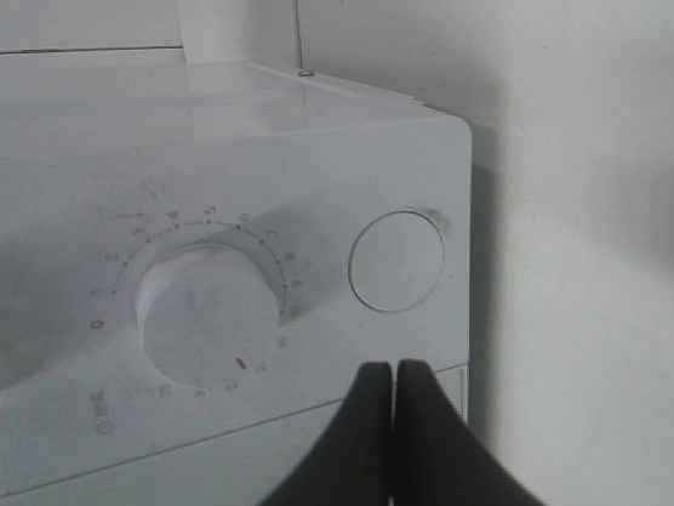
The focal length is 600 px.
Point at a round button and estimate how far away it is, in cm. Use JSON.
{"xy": [397, 260], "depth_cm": 20.1}
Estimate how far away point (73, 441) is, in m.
0.175
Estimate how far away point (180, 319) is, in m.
0.159
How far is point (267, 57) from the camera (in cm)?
49.6
